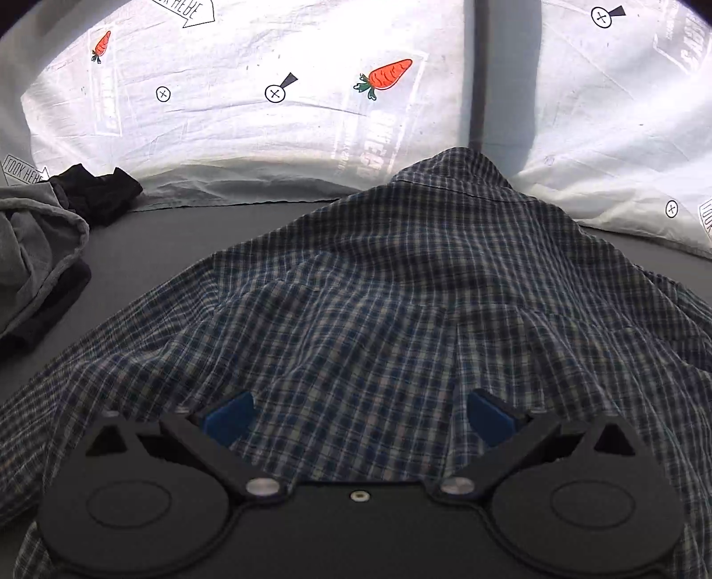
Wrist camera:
Estimate the distance that separates the point at 129,366 and the point at 351,200. Answer in cm. Format: JSON -> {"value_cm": 23.4}
Let me know the depth of the point at 280,282. Answer in cm. Format: JSON -> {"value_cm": 24.1}
What's the spatial distance between the point at 195,232 and the point at 459,191, in cm? Format: JSON -> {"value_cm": 31.5}
